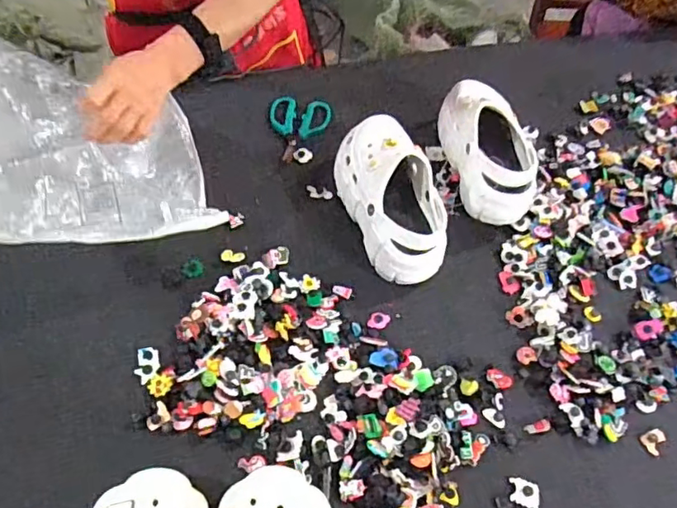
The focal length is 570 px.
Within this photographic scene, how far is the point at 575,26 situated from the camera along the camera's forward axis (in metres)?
1.35

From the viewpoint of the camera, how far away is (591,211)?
818 mm

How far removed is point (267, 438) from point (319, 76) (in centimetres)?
63.5

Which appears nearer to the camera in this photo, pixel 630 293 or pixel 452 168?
pixel 630 293

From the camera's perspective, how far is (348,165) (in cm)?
77.9

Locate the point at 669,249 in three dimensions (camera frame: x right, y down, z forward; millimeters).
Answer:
(471, -5, 794)

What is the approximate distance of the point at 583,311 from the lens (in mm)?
732

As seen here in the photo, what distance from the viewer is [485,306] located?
2.434ft

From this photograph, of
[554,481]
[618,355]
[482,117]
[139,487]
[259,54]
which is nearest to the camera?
[139,487]

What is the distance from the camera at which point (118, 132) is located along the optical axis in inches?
26.24

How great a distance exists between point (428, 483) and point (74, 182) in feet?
1.67

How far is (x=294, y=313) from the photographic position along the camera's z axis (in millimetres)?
706

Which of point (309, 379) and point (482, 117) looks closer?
point (309, 379)

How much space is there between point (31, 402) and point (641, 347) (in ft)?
2.38

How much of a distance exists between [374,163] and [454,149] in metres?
0.15

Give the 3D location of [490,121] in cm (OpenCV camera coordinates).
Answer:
(21.2, -18.2, 79.4)

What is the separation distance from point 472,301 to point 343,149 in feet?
0.90

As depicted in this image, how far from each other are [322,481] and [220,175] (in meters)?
0.45

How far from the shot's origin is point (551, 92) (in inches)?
39.96

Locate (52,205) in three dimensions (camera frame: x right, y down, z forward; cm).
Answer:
(-30.6, -5.1, 62.7)

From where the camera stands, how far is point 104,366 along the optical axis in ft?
2.18

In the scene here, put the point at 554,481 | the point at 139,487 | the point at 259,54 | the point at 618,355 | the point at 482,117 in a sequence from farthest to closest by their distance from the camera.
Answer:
the point at 259,54 → the point at 482,117 → the point at 618,355 → the point at 554,481 → the point at 139,487

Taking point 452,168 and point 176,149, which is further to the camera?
point 452,168
